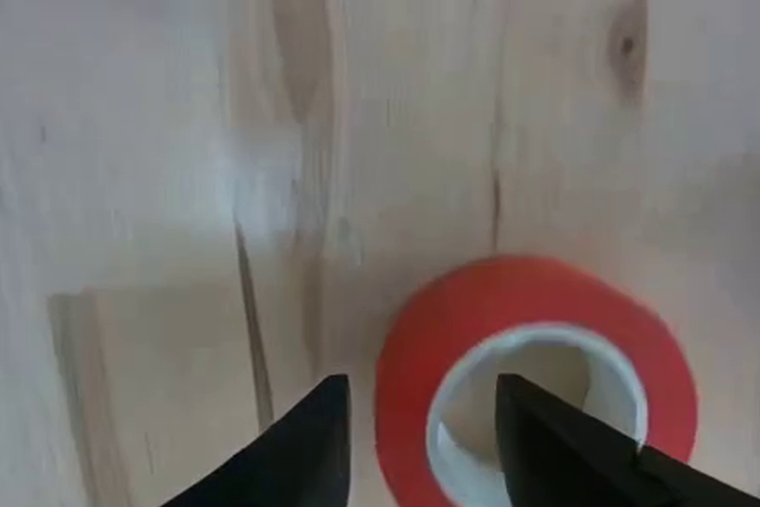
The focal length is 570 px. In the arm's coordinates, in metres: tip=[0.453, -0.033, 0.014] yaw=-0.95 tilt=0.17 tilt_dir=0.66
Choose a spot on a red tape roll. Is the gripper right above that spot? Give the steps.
Red tape roll: pixel (542, 304)
Going straight down, the gripper lands at: (434, 392)
Error right in the image ≈ 0.021 m
Error up in the image ≈ 0.018 m
Image right, in the arm's axes = (cos(yaw), sin(yaw)) = (cos(-0.95), sin(-0.95)) = (0.582, -0.813)
Image up, in the arm's axes = (-sin(yaw), cos(yaw)) = (0.813, 0.582)
Move = error right × image right + error up × image up = 0.021 × (0.582, -0.813) + 0.018 × (0.813, 0.582) = (0.027, -0.007) m
Goal = tip + move = (0.453, -0.033) + (0.027, -0.007) = (0.480, -0.040) m
Distance to move = √(0.027² + (-0.007)²) = 0.028 m
Lined up (within 0.02 m)? 0.028 ≥ 0.02, so no
